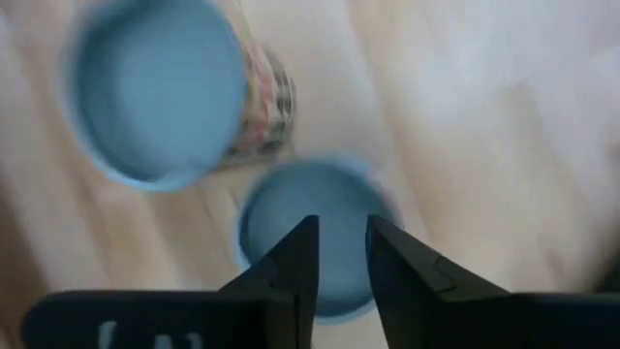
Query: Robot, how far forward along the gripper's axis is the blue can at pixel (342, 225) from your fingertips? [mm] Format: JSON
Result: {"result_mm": 35}
